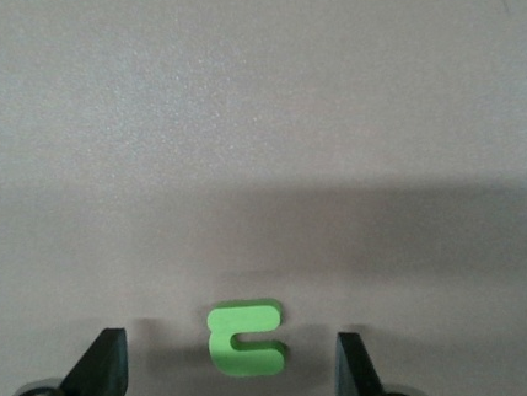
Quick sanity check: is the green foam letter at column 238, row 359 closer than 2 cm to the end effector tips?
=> yes
